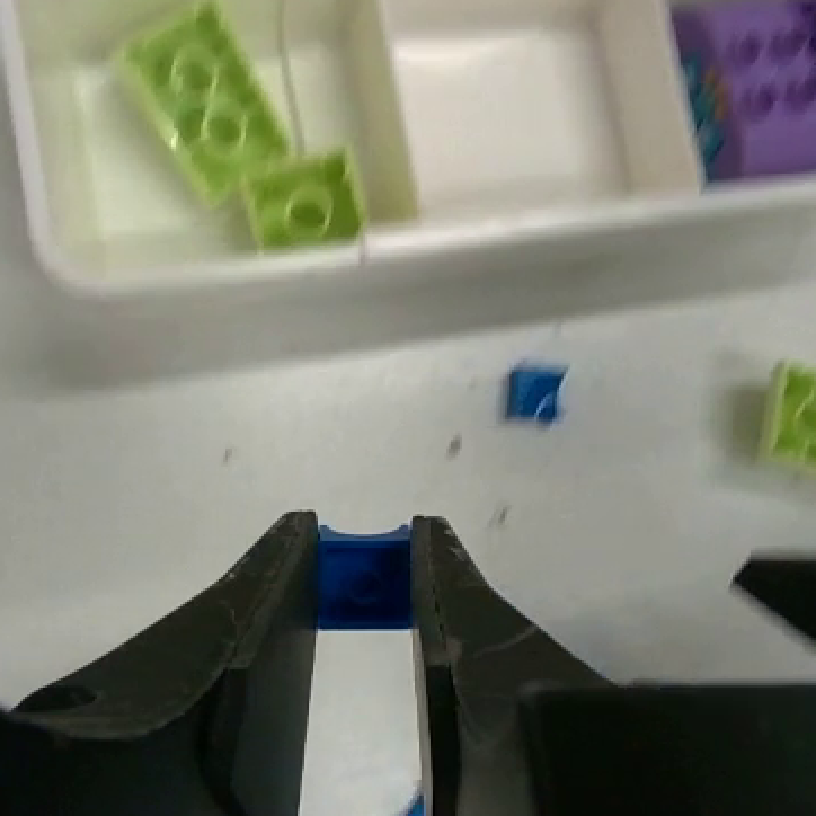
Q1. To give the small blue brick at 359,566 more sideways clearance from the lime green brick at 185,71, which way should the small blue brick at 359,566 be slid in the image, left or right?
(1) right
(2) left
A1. (1) right

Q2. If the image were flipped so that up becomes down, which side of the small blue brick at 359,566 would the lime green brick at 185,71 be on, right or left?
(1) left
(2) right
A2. (1) left

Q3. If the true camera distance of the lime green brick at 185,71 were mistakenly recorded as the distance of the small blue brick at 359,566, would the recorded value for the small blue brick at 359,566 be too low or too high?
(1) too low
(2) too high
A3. (2) too high

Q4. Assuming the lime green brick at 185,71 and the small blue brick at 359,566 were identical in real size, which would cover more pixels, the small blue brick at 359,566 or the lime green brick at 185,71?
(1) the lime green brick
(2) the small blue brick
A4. (2) the small blue brick

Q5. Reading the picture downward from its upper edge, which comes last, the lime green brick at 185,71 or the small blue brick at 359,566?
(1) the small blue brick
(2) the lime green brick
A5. (1) the small blue brick

